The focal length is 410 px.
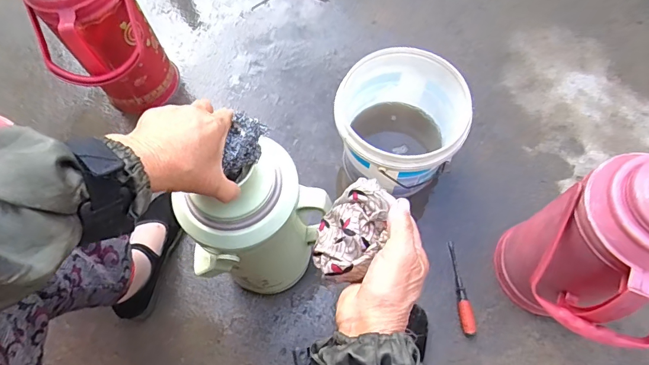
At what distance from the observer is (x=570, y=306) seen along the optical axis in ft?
1.83

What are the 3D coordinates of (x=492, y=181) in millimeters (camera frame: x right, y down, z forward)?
(320, -3, 784)

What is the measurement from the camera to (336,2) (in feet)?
3.27

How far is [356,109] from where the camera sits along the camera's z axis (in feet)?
2.63

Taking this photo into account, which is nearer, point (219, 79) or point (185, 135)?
point (185, 135)

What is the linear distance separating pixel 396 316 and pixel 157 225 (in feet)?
1.83

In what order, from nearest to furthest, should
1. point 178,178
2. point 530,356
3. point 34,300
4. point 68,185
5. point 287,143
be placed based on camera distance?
point 68,185 < point 178,178 < point 34,300 < point 530,356 < point 287,143

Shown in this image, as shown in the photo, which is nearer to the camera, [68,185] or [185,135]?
[68,185]

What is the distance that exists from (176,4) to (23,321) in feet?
2.75

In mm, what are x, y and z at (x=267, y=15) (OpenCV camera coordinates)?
(-136, -396, 979)

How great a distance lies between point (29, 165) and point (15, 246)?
0.154 ft

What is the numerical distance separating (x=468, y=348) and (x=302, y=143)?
48.8cm

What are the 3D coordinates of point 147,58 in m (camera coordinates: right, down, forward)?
(-0.344, -0.240, 0.802)

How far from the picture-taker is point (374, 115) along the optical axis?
2.648ft

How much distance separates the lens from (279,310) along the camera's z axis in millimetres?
723

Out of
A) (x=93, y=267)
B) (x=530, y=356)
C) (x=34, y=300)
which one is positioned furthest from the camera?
(x=530, y=356)

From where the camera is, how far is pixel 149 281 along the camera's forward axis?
27.52 inches

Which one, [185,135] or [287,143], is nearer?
[185,135]

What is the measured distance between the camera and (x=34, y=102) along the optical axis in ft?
3.01

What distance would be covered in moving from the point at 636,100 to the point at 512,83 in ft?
0.81

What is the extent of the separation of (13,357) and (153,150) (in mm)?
243

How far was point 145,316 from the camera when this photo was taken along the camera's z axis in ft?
2.38

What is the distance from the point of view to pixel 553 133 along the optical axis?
0.83m
